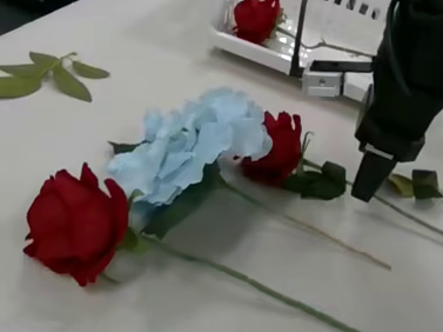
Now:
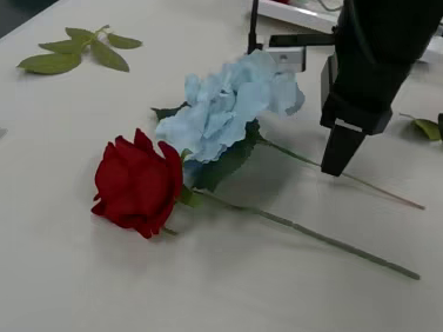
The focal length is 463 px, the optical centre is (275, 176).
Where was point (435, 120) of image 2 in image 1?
[409, 176]
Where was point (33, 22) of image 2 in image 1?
out of view
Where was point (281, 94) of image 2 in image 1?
[247, 137]
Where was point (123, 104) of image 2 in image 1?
[79, 135]
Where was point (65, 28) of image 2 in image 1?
[29, 52]
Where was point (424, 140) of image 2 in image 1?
[396, 196]
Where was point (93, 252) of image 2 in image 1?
[17, 298]
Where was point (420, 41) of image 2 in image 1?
moved
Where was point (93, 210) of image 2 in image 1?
[25, 250]
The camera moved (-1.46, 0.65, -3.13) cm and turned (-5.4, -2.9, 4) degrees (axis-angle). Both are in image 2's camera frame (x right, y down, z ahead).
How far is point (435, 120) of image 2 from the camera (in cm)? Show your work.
Same point in image 1: (409, 176)
Lens distortion: small
Without the rotation = (409, 176) rotated by (5.4, 2.9, -4) degrees = (434, 121)
Parallax in x = 434 - 435 = -1 px, too small to triangulate
Depth by eye: about 62.9 cm
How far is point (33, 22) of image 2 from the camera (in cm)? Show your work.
Same point in image 1: out of view, so can't triangulate
Depth by eye: about 60.2 cm
